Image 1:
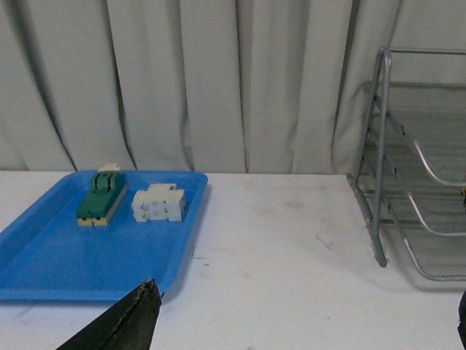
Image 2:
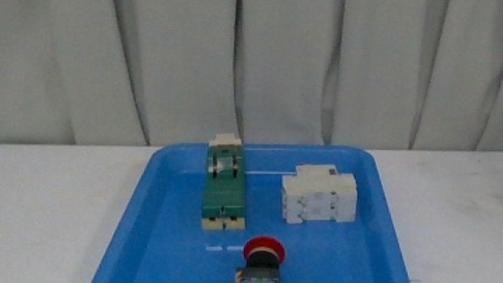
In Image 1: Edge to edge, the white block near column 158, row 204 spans 80 millimeters.
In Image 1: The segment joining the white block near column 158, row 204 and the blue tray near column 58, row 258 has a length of 156 millimeters.
